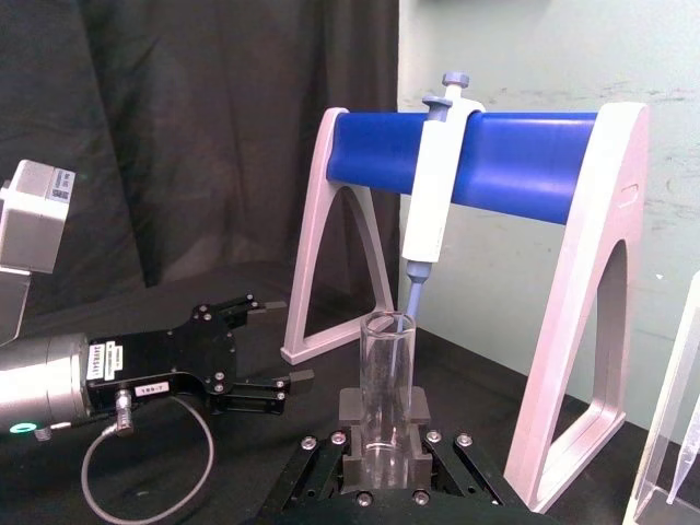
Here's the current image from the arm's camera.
Of the test tube located at (385, 371) and the surface at (46, 177), which one is farther from the camera? Tell me briefly.
The farther one is the surface at (46, 177).

Of the surface at (527, 327) and the surface at (621, 237), which one is farther from the camera? Tell me briefly.
The farther one is the surface at (527, 327).

Of the surface at (41, 63) and the surface at (559, 294), which one is farther from the camera? Tell me briefly.
The farther one is the surface at (41, 63).

Of the surface at (339, 159) and the surface at (373, 277), which one is farther from the camera? Tell me briefly.
The farther one is the surface at (373, 277).

